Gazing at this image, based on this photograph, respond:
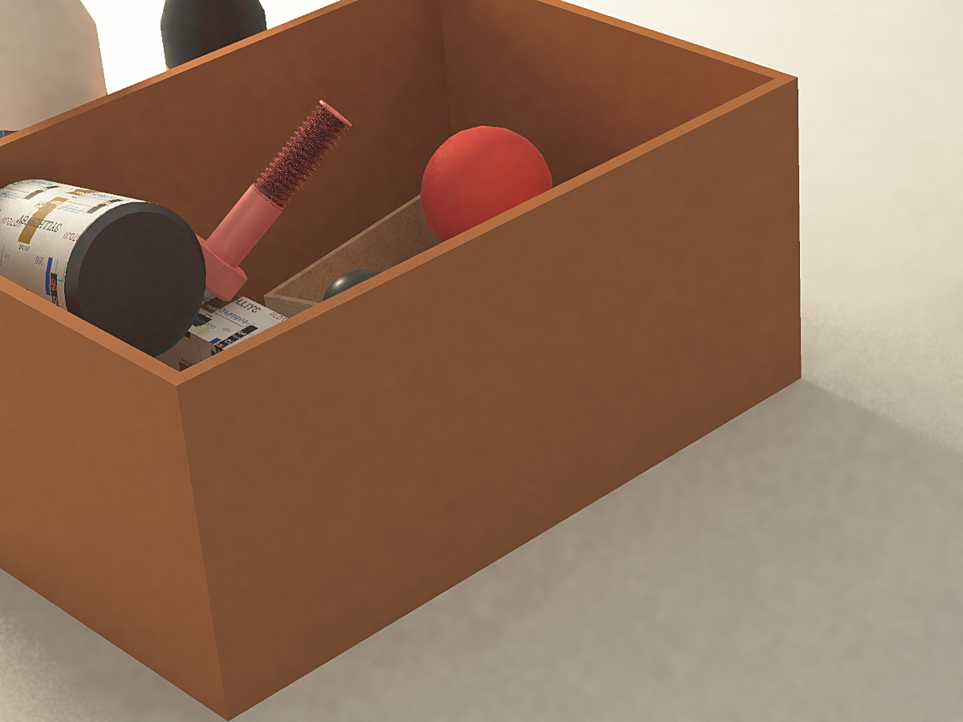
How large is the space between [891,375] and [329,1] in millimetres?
654

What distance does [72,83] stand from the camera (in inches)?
50.82

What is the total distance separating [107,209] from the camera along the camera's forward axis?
3.754 feet

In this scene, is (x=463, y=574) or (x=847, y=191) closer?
(x=463, y=574)

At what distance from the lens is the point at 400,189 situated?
4.684 feet

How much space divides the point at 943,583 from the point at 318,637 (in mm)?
284

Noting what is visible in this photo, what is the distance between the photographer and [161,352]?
1.171m

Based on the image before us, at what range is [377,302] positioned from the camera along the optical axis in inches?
42.50

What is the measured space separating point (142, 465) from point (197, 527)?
0.038 m

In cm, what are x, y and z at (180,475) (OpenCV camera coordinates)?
(-12.4, 4.7, 104.3)

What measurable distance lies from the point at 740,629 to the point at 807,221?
0.397 m

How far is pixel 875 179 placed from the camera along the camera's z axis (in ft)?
4.946

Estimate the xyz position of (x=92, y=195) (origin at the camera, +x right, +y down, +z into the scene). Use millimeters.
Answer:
(-180, -77, 1174)

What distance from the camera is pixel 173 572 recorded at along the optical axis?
108.2cm

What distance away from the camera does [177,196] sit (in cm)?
131.6

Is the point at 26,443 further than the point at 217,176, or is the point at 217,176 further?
the point at 217,176

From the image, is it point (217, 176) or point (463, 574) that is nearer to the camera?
point (463, 574)
